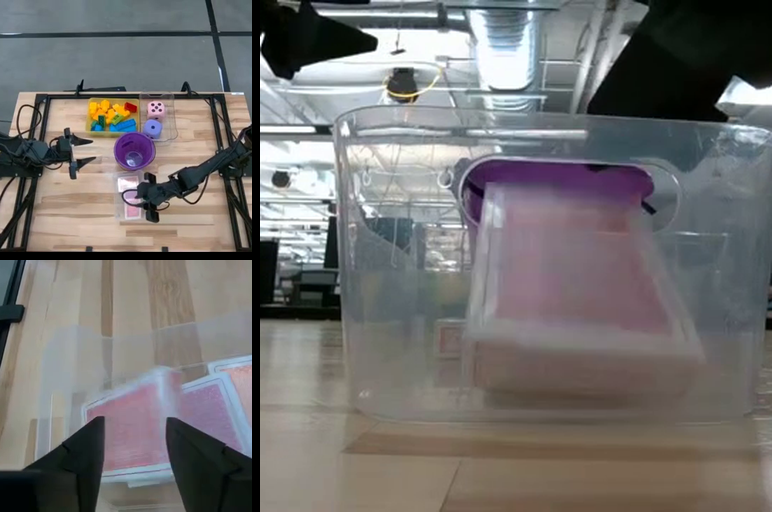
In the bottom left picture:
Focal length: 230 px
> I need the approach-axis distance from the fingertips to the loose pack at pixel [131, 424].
4.7 centimeters
